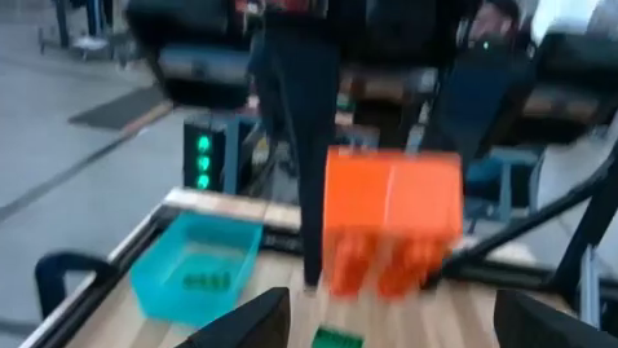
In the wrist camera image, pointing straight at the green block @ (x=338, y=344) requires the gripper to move down.
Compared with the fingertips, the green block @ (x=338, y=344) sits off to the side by 4.2 centimeters left.
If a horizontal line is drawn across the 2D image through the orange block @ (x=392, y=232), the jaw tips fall below it.
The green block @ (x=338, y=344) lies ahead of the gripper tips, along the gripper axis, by 35.6 centimeters.
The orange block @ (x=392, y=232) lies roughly 2.4 centimeters from the fingertips.
